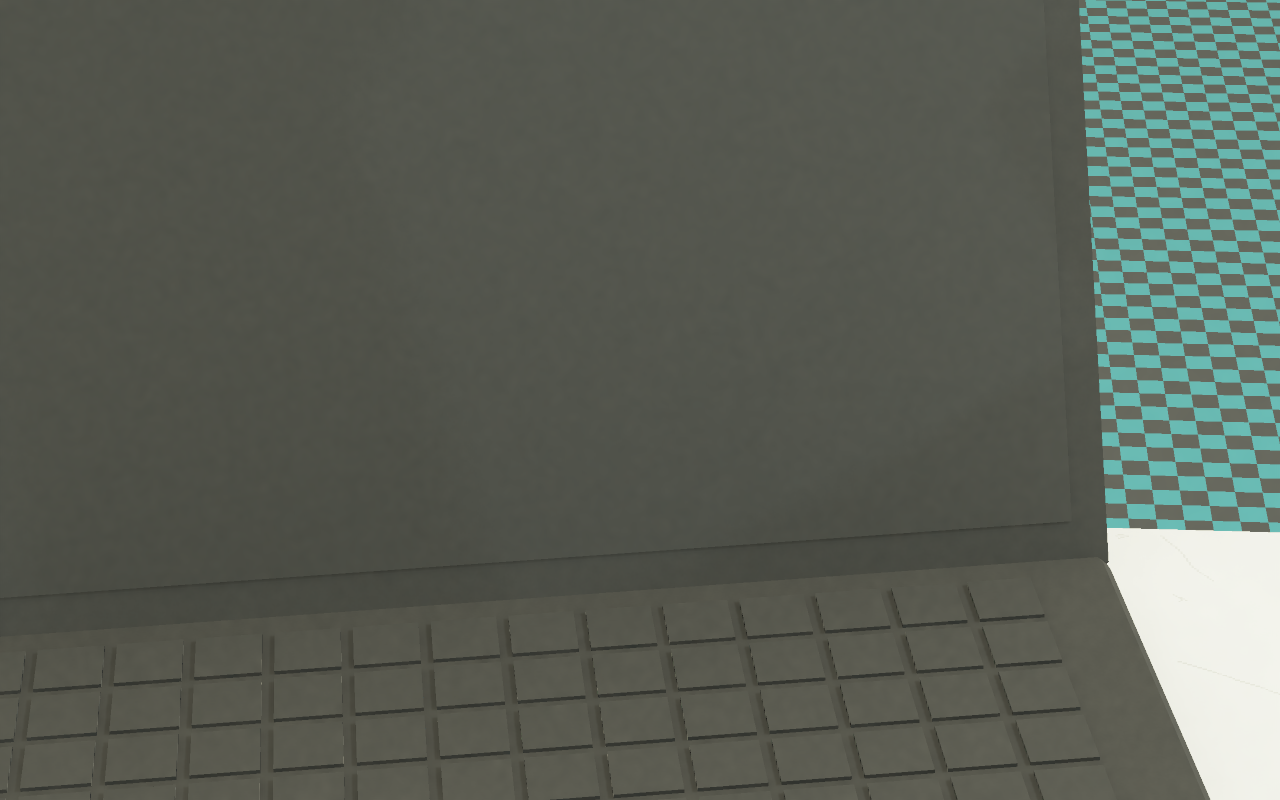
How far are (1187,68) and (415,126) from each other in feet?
7.61

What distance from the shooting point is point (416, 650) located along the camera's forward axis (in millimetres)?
701

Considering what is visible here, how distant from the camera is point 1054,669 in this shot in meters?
0.69

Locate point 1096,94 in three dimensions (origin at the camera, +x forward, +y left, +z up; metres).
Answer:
(2.885, -0.453, 0.303)

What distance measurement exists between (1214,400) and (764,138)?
1711mm

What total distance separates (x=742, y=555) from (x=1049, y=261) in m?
0.11

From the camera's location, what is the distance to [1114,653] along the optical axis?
2.285ft

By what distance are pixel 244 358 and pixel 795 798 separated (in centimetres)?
17.6

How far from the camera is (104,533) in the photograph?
2.333 feet

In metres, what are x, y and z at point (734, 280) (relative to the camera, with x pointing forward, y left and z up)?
(0.720, -0.023, 0.030)

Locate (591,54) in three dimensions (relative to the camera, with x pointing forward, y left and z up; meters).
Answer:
(0.714, 0.012, 0.085)

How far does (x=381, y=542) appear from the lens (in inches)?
28.22

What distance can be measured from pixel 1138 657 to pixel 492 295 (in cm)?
17.9

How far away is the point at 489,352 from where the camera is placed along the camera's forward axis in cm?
71.6

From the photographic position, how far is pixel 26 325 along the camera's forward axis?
27.83 inches

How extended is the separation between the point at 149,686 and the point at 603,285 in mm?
147

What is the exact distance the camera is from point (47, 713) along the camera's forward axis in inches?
26.84

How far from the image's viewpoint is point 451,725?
67.5cm
